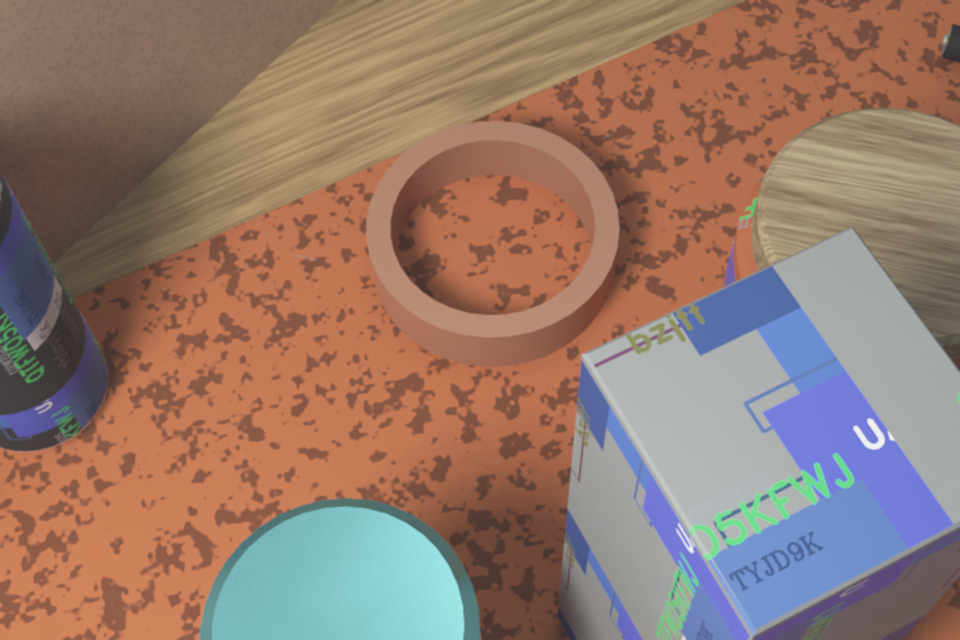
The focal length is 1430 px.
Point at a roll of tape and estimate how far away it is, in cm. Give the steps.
Position in the image: (482, 159)
Endpoints: (367, 244), (617, 244)
Size in pixels = 617 - 367 = 250 px
Physical size ≈ 9.2 cm
Depth = focal length × physical size / size in pixels = 1430 × 9.2 / 250 = 52.6 cm
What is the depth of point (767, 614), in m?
0.281
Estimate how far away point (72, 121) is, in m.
0.515
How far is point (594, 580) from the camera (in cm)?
40.1
